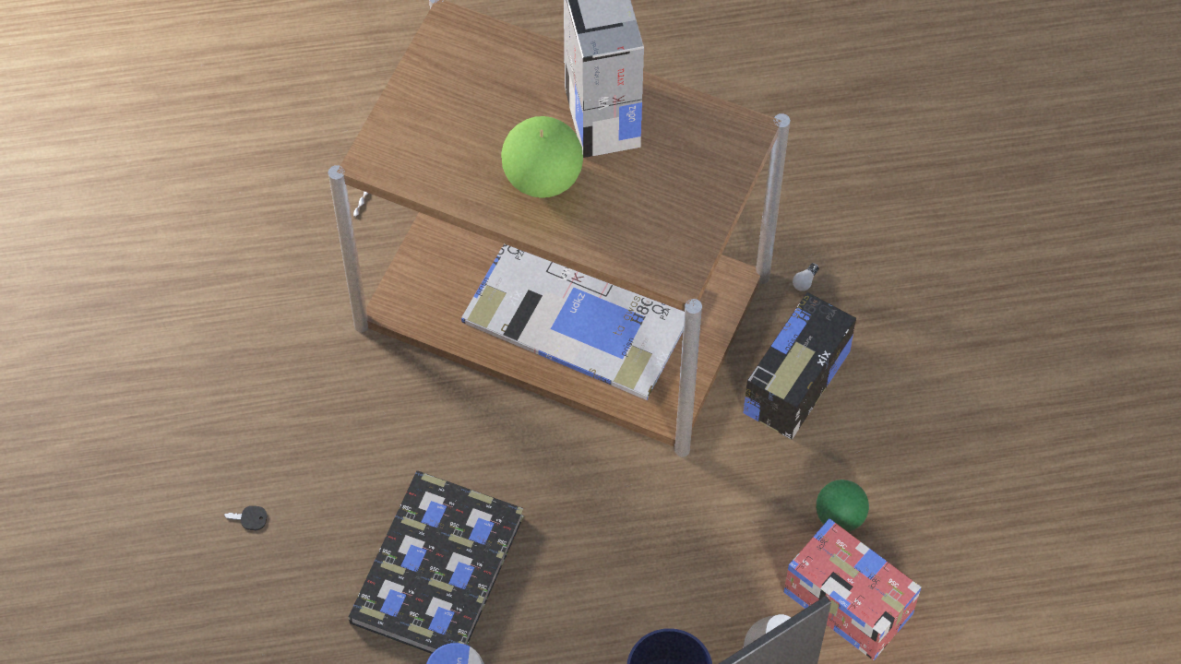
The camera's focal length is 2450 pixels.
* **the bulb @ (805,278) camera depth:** 9.1 ft
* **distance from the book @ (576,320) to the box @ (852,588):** 1.5 ft
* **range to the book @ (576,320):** 9.0 ft
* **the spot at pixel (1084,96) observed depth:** 9.6 ft
